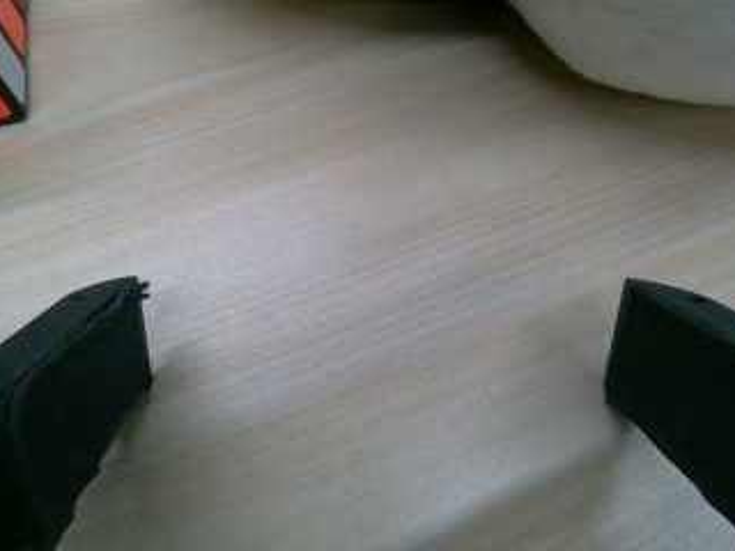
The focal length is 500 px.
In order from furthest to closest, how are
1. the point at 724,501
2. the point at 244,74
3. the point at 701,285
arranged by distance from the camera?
the point at 244,74 → the point at 701,285 → the point at 724,501

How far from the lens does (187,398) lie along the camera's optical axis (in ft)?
0.318

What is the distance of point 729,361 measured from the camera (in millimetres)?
69

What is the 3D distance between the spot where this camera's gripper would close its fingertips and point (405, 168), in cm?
3.6

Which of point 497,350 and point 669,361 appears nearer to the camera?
point 669,361

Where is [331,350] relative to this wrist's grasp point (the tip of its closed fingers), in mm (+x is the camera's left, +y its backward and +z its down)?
(10, 11, 8)

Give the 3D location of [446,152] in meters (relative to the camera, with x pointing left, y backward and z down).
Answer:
(-0.020, -0.128, -0.031)

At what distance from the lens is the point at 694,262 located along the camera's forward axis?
0.386 ft

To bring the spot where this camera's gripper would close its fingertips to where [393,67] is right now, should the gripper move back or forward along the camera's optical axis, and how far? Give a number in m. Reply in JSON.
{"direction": "forward", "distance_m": 0.026}

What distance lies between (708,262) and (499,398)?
6.0cm

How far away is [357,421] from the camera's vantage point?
9.7cm

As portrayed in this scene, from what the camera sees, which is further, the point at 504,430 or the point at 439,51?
the point at 439,51

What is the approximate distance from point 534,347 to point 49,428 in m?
0.088

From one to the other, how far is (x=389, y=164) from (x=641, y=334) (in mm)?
68

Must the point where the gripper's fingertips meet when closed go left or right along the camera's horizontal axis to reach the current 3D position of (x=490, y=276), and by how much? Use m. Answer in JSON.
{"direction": "right", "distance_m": 0.025}

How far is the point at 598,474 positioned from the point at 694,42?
8.6 cm

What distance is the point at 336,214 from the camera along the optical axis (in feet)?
0.386

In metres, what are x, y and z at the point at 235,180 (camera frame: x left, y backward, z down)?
(0.032, -0.120, -0.023)

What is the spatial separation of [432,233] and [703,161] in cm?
7.4

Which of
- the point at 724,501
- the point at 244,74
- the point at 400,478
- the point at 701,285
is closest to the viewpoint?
the point at 724,501

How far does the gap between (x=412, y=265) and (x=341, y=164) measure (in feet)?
0.106

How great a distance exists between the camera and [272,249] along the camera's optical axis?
0.113 m

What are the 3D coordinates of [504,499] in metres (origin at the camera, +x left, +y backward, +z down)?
(-0.025, -0.093, 0.041)

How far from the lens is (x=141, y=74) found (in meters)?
0.134

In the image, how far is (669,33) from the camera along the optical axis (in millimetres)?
102

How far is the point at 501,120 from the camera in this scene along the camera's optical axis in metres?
0.134

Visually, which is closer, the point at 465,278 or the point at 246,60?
the point at 465,278
